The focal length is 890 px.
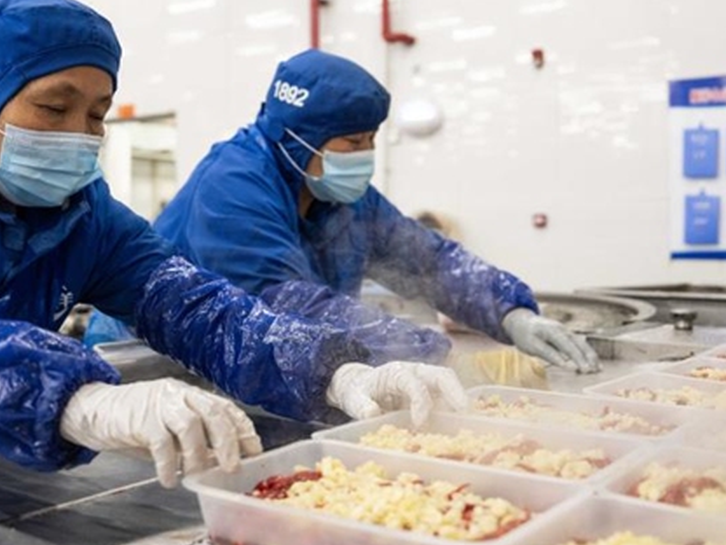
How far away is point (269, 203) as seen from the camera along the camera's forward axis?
2.21m

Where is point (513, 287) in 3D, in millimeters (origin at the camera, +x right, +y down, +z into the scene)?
(417, 40, 2512)

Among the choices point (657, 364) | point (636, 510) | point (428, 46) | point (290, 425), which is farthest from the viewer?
point (428, 46)

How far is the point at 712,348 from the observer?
2212mm

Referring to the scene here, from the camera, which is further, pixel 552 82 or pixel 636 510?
pixel 552 82

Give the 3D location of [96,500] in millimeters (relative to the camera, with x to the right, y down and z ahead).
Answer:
(-343, 293, 1142)

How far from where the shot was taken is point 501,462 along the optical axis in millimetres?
1158

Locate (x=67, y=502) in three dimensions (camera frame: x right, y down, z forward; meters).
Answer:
(-0.38, 0.29, 1.14)

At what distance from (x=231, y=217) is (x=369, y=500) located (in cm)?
131

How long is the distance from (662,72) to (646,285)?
1.04 metres

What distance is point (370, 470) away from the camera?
3.63 ft

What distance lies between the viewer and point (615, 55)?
4.45 metres

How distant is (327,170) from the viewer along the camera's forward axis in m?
2.40

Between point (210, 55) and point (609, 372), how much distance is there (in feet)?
14.3

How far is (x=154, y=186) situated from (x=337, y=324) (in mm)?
5718

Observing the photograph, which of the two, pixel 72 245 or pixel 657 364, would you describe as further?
pixel 657 364

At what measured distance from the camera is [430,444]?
1231mm

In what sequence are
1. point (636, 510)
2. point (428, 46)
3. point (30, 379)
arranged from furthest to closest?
1. point (428, 46)
2. point (30, 379)
3. point (636, 510)

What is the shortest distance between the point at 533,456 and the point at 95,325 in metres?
1.82

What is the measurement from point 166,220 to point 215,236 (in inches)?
12.7

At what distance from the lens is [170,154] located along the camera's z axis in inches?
282

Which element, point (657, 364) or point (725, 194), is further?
point (725, 194)

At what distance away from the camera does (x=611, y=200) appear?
4502mm
